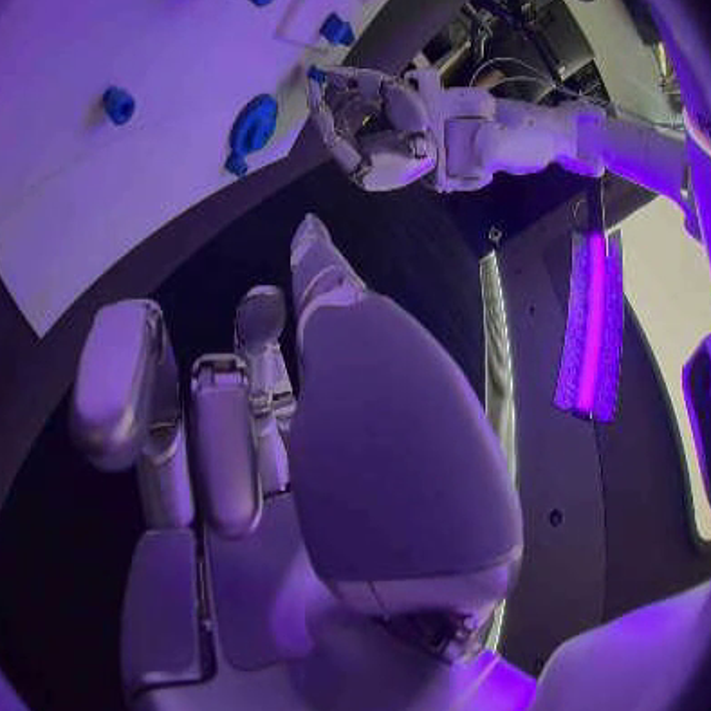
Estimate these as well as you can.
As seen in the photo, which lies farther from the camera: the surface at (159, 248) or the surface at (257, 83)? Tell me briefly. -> I think the surface at (159, 248).
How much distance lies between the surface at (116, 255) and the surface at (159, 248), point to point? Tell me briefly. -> Somewhere around 8.7 cm.
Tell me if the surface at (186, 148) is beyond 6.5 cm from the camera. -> Yes
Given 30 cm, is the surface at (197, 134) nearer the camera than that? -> Yes
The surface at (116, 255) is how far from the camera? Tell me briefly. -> The camera is 13.9 cm from the surface at (116, 255).
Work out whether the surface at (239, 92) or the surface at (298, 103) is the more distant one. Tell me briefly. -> Farther: the surface at (298, 103)
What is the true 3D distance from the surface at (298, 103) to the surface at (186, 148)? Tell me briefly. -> 17.9 cm or so.
